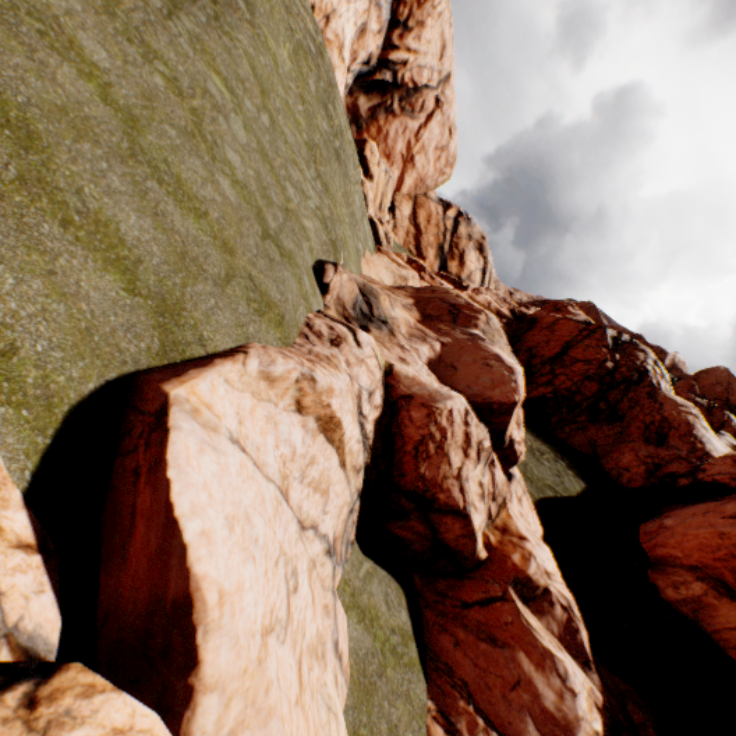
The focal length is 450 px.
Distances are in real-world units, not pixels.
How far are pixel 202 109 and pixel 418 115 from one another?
48.3 m

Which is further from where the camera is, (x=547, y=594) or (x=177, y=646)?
(x=547, y=594)

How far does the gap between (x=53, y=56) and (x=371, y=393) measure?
10.4 metres

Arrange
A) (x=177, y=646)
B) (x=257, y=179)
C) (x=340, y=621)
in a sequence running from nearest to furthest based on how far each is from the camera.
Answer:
(x=177, y=646) < (x=340, y=621) < (x=257, y=179)

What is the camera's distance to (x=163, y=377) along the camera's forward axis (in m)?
6.67

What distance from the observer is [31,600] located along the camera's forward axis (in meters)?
4.28

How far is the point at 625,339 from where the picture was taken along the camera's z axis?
40.6 metres

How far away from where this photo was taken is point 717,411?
188ft

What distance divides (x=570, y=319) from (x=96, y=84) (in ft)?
134

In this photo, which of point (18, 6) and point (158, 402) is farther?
point (18, 6)

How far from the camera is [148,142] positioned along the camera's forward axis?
372 inches

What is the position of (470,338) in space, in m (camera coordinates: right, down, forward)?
(4.48, -1.34, 19.77)

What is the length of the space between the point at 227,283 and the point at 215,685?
758cm

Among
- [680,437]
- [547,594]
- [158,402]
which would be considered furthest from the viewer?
[680,437]

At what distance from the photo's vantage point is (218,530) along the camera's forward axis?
5.70 meters

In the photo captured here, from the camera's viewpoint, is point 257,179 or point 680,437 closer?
point 257,179

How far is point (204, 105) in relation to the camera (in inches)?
492

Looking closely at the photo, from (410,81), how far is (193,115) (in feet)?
147

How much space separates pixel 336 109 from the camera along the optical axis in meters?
26.8

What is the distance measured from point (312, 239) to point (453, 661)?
14705 mm

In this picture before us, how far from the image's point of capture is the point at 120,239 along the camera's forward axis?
301 inches

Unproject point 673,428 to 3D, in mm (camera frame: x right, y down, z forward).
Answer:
(22874, 4517, 34090)

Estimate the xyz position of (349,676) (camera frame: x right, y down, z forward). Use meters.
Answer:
(-0.44, 6.92, 10.06)
